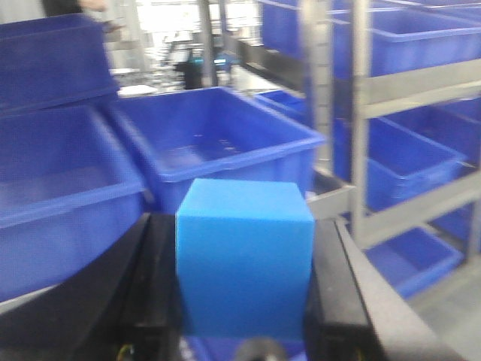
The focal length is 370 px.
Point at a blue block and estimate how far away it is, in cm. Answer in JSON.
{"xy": [246, 232], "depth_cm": 9.0}
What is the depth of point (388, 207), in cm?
117.2
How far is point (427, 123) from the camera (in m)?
1.639
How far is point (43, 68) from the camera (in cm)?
89.8
